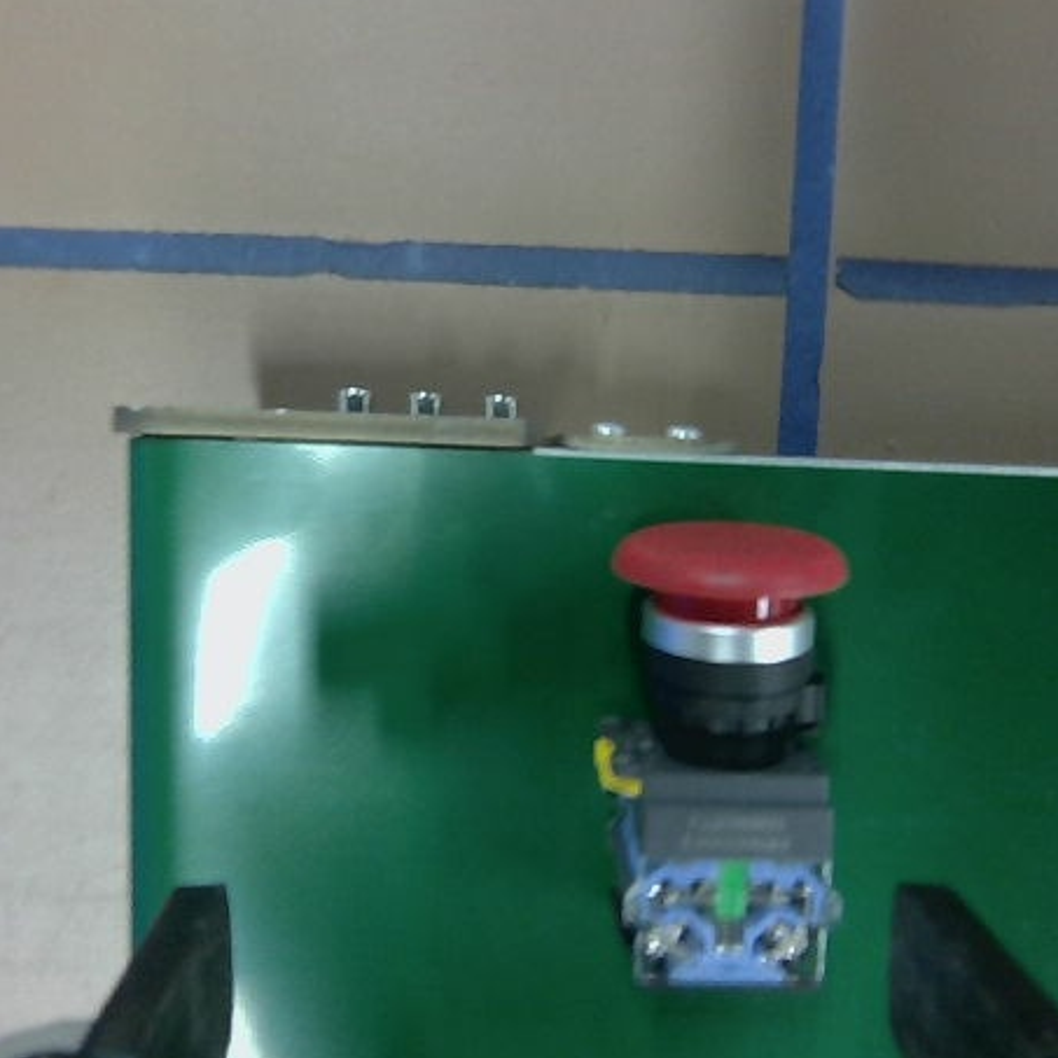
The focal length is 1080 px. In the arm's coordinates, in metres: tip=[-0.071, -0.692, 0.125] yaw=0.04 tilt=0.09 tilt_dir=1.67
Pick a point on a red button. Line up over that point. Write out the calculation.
Red button: pixel (706, 571)
Where the gripper would land: (553, 799)
Offset right in the picture ≈ 0.029 m
Offset up in the picture ≈ 0.047 m
Picture right, in the arm's axes = (cos(yaw), sin(yaw)) = (cos(0.04), sin(0.04)) = (0.999, 0.040)
Picture up, in the arm's axes = (-sin(yaw), cos(yaw)) = (-0.040, 0.999)
Move = offset right × picture right + offset up × picture up = 0.029 × (0.999, 0.040) + 0.047 × (-0.040, 0.999) = (0.027, 0.048) m
New position = tip + move = (-0.071, -0.692) + (0.027, 0.048) = (-0.044, -0.644) m
Length of the move = √(0.027² + 0.048²) = 0.055 m
Lined up already (within 0.02 m)? 0.055 ≥ 0.02, so no
